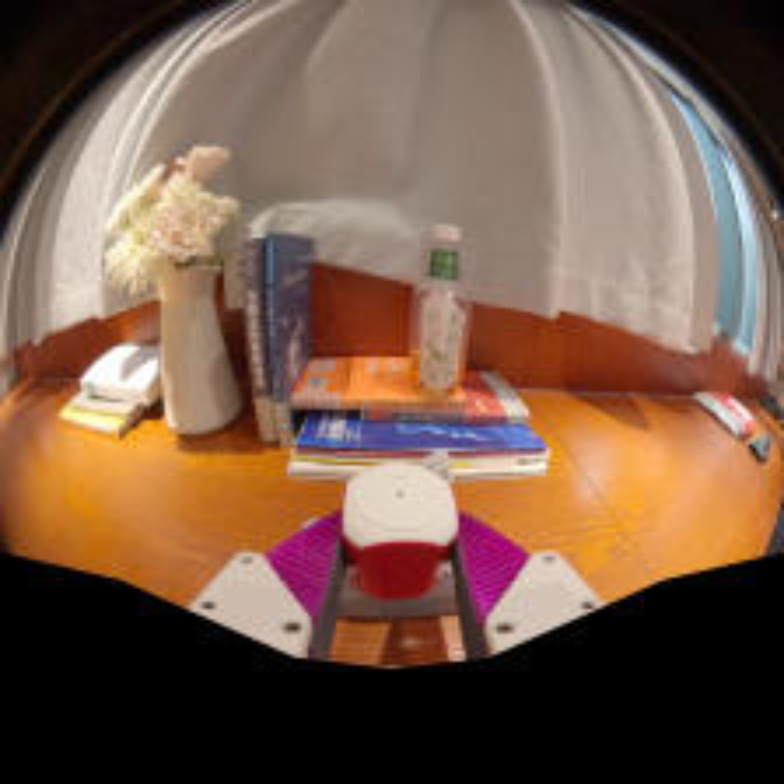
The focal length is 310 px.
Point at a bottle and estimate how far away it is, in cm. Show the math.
Location: (439, 309)
Opposite edges: (415, 308), (467, 314)
Apparent size = sqrt((467 - 415)^2 + (314 - 308)^2) = 52 px
Actual size: about 5.7 cm
Depth = focal length * actual size / apparent size = 310 * 5.7 / 52 = 34.0 cm
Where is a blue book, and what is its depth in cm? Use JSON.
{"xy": [288, 257], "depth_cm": 29.6}
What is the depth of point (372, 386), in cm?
38.6
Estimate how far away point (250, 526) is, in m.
0.234
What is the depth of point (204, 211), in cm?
22.7
